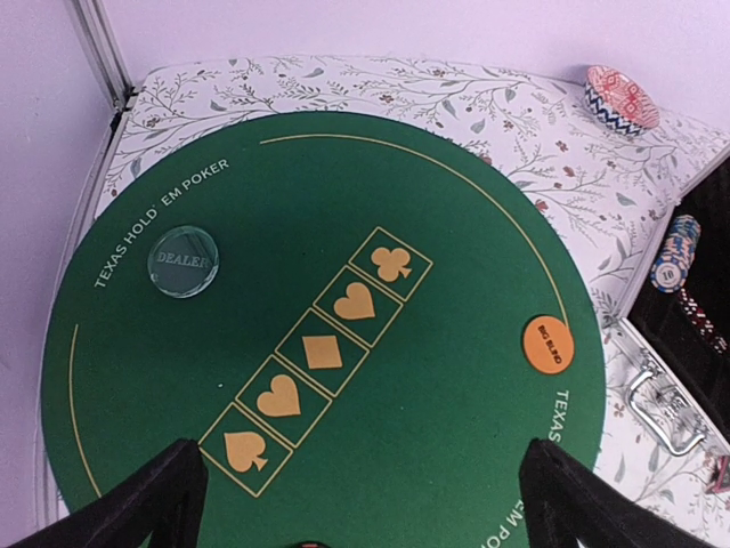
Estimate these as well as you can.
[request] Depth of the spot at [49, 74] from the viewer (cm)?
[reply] 27.4 cm
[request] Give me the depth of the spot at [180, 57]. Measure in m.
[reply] 0.401 m
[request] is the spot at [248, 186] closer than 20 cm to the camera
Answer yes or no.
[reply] No
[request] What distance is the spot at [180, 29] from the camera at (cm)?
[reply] 36.4 cm
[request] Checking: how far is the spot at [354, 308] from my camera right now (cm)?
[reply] 29.1 cm
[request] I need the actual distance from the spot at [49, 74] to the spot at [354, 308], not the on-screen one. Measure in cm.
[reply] 38.9 cm
